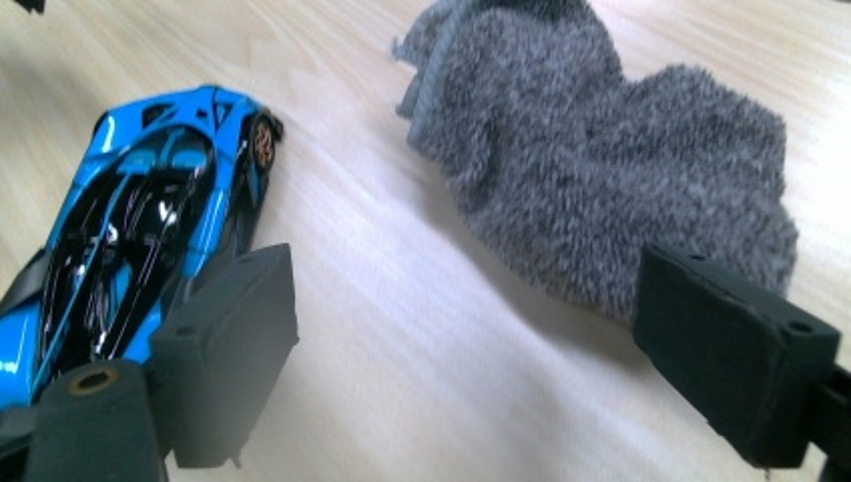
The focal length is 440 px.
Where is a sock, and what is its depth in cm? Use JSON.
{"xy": [603, 171], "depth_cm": 13.6}
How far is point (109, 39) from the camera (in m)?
0.239
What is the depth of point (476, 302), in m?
0.159
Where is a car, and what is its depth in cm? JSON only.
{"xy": [151, 219], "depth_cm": 14.5}
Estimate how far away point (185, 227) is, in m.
0.147
